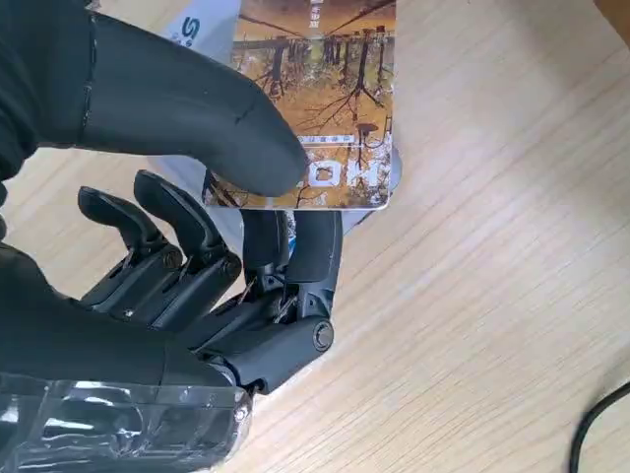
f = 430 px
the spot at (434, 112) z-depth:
214 millimeters
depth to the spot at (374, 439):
231 millimeters
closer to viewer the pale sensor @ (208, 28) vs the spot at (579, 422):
The pale sensor @ (208, 28)
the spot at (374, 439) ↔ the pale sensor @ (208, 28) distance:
227 millimeters
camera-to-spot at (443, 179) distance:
217 millimeters
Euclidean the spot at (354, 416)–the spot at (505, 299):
100 millimeters
